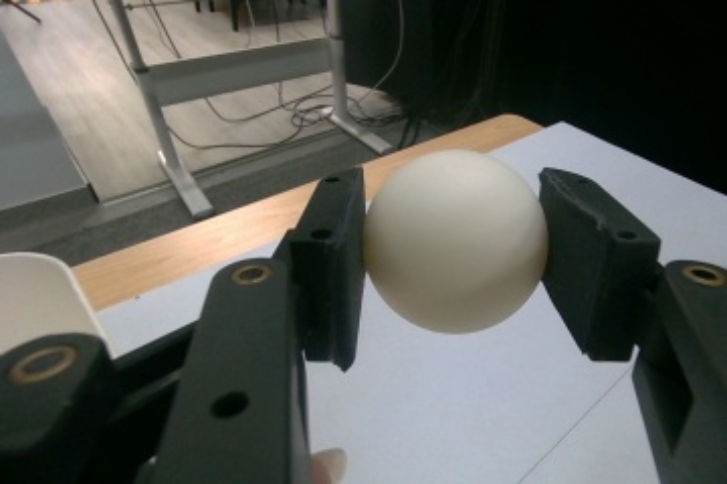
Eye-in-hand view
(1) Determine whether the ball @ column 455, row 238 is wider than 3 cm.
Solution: yes
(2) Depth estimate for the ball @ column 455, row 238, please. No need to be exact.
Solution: 10 cm
